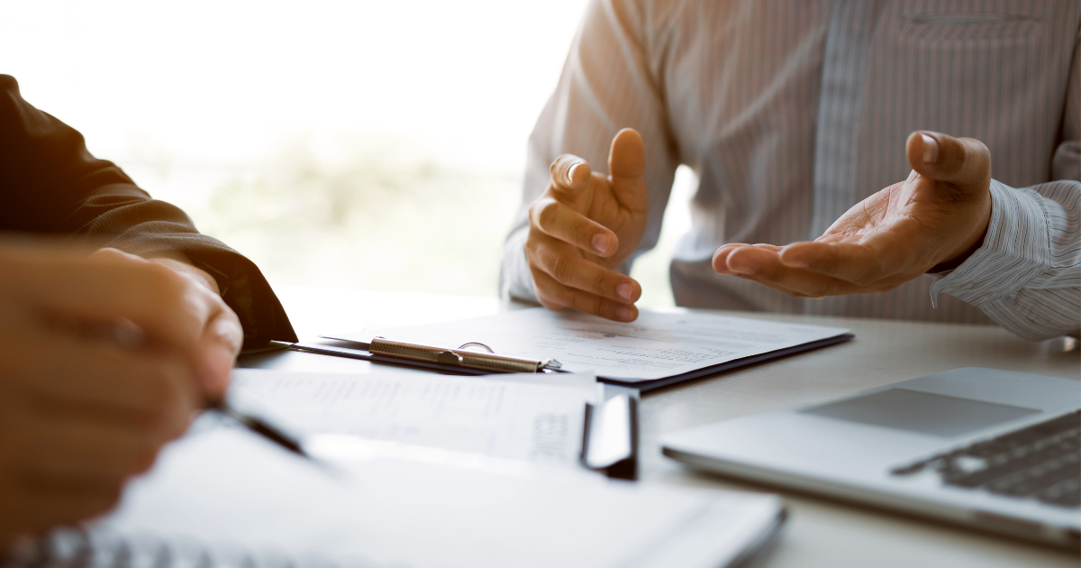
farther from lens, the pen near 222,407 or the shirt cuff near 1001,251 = The shirt cuff.
